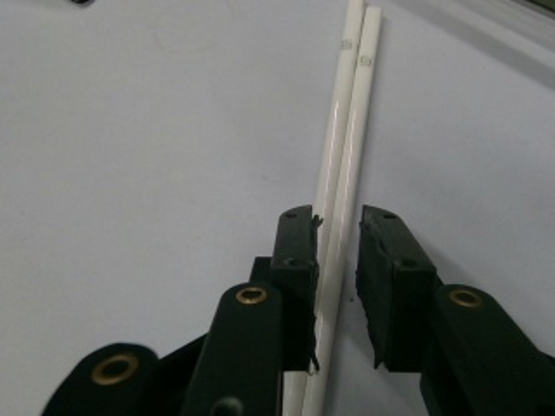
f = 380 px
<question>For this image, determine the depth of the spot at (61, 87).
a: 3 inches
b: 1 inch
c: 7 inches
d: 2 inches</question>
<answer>c</answer>
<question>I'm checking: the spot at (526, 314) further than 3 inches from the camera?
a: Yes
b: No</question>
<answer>a</answer>
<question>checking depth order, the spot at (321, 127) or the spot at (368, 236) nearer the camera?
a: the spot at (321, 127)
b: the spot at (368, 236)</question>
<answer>b</answer>
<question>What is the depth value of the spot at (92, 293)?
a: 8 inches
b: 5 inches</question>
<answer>b</answer>
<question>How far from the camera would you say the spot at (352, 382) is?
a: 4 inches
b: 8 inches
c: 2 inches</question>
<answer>a</answer>
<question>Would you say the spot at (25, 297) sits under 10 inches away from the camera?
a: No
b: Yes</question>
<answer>b</answer>
